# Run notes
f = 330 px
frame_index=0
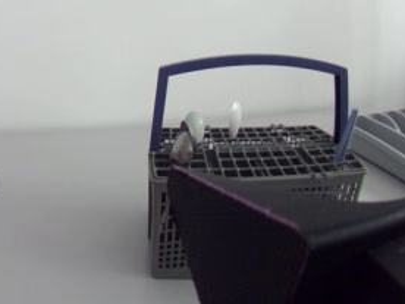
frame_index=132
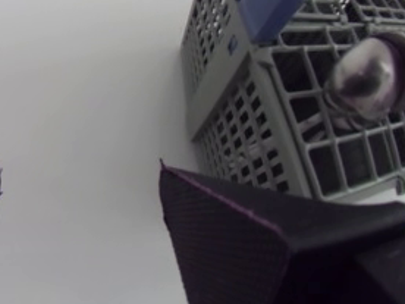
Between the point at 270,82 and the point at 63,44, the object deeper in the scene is the point at 63,44.
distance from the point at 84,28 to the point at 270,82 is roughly 18.2 cm
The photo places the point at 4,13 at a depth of 22.2 cm.
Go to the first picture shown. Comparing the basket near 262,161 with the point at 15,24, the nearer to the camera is the basket near 262,161.
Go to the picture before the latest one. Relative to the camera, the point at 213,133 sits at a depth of 40.5 cm.
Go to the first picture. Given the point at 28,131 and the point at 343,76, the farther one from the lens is the point at 28,131.
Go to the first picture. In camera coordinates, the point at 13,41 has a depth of 63.5 cm.
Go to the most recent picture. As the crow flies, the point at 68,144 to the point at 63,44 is 8.2 cm.
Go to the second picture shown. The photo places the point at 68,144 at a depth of 20.9 cm.
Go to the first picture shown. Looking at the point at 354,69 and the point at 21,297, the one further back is the point at 354,69.
